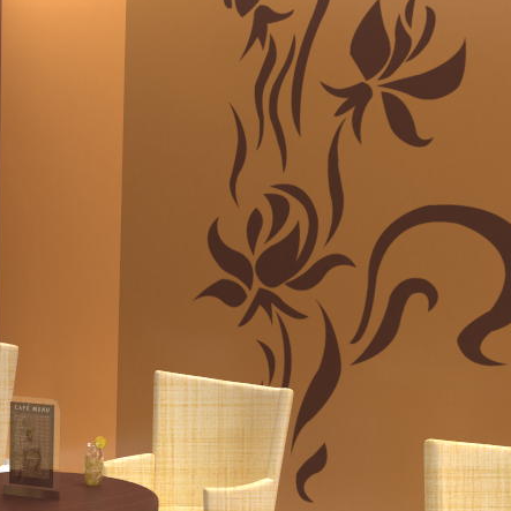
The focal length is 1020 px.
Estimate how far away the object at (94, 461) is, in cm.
360.9
